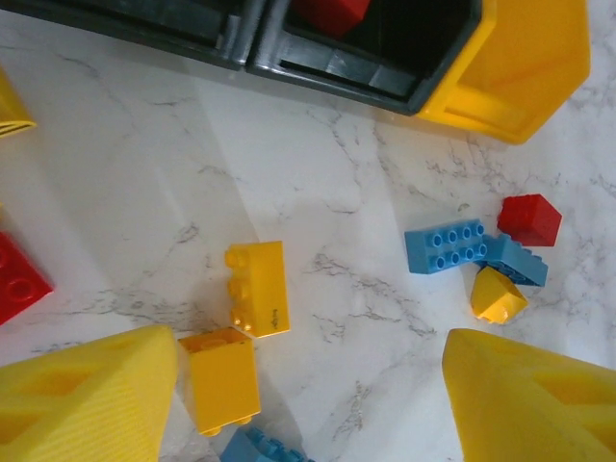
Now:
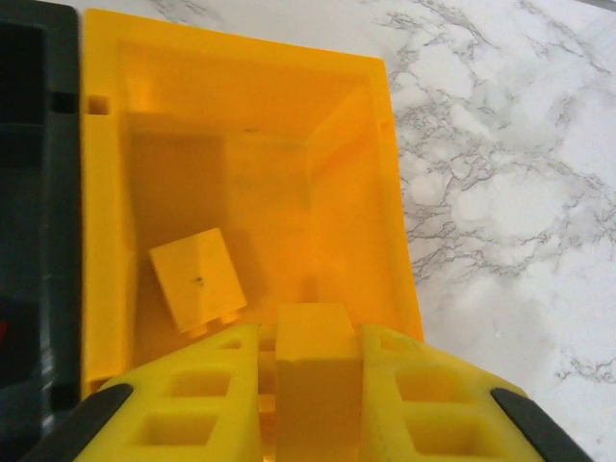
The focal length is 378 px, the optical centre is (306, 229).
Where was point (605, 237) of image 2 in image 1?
out of view
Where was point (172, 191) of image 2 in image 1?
out of view
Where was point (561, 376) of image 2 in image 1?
[593, 182]
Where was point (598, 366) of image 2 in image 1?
[611, 185]
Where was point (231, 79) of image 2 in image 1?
out of view
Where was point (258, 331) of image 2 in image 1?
moved
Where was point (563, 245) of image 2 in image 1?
[604, 102]
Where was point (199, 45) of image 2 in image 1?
out of view
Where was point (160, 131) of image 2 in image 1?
out of view
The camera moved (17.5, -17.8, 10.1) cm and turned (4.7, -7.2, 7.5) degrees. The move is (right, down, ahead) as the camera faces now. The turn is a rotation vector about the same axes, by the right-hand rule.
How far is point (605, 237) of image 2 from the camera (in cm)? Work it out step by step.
In image 1: out of view, so can't triangulate
Estimated depth ≈ 33.0 cm
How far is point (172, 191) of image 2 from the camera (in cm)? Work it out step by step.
In image 1: out of view, so can't triangulate
Estimated depth ≈ 20.0 cm
